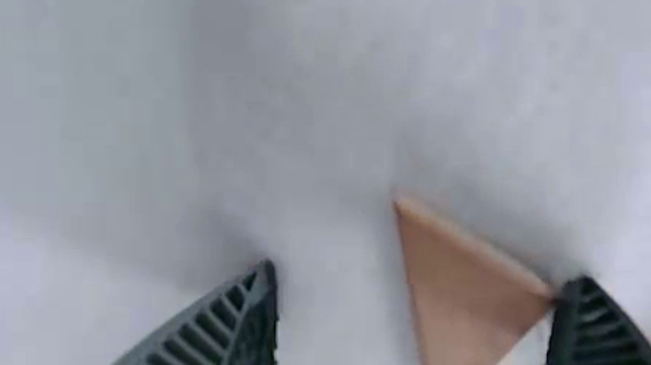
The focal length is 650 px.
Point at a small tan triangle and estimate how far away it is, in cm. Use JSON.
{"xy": [469, 304], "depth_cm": 11.2}
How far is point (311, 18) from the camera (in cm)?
9.5
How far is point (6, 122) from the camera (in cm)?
10.3
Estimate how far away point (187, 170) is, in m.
0.106
